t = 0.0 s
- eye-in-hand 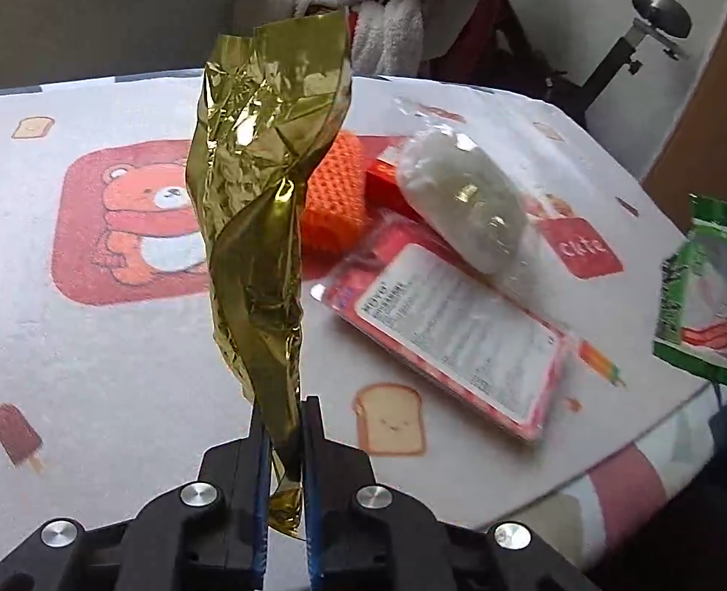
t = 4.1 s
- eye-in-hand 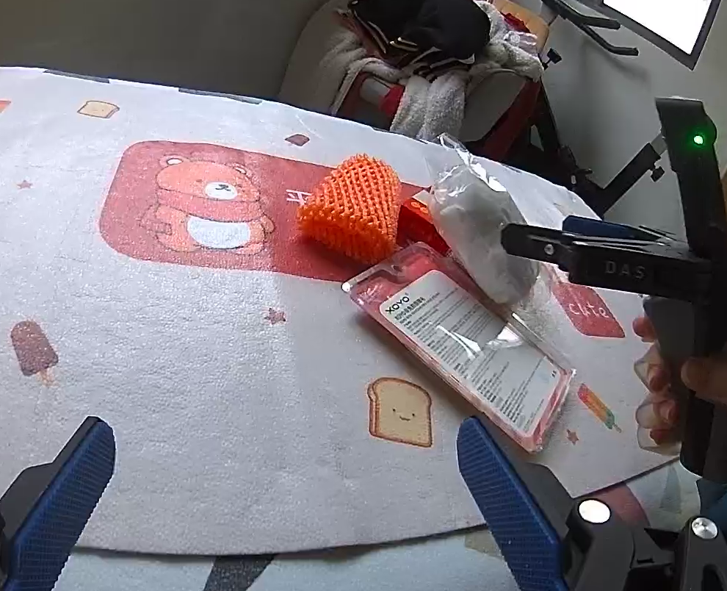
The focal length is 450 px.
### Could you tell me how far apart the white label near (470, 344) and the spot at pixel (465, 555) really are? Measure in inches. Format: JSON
{"estimate_in": 5.5}

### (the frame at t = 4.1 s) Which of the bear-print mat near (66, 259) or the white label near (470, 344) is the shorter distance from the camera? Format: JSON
{"estimate": "bear-print mat"}

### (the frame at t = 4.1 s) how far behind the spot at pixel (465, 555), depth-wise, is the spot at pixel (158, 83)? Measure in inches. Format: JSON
{"estimate_in": 32.2}

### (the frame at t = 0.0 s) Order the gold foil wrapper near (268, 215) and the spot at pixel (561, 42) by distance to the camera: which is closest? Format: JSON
{"estimate": "gold foil wrapper near (268, 215)"}

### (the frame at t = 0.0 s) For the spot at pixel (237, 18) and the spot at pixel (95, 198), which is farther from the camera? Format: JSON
{"estimate": "spot at pixel (237, 18)"}

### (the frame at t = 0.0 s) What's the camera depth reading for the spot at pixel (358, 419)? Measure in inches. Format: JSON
{"estimate_in": 9.4}

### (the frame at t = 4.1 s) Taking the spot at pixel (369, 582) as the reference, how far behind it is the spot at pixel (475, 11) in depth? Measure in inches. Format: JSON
{"estimate_in": 30.6}

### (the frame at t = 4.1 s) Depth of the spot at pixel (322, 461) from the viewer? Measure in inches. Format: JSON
{"estimate_in": 8.2}

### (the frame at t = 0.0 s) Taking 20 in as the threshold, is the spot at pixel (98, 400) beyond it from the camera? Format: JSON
{"estimate": false}

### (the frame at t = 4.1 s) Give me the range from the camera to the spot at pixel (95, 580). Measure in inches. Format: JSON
{"estimate_in": 5.0}

